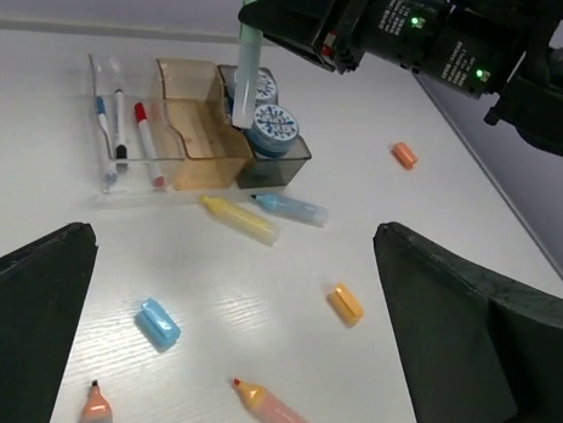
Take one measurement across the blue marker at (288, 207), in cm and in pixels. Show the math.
Physical size ≈ 10.1 cm
Edge pixels: (253, 197), (327, 219)
Size in the image = √((327 − 253)² + (219 − 197)²) = 77 px
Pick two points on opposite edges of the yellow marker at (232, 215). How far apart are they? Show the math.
Physical size ≈ 9.8 cm
Edge pixels: (202, 200), (276, 237)
Size in the image = √((276 − 202)² + (237 − 200)²) = 83 px
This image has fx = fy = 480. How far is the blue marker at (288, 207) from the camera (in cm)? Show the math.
Distance = focal length × physical size / size in the image = 480 × 10.1 / 77 = 63.0 cm
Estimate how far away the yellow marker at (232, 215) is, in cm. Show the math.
Distance = focal length × physical size / size in the image = 480 × 9.8 / 83 = 56.7 cm
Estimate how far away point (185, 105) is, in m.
0.632
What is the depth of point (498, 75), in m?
0.326
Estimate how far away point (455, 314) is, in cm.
9.3
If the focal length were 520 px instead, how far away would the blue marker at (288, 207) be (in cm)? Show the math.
Distance = focal length × physical size / size in the image = 520 × 10.1 / 77 = 68.2 cm
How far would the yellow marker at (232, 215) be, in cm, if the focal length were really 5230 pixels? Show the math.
Distance = focal length × physical size / size in the image = 5230 × 9.8 / 83 = 617.5 cm
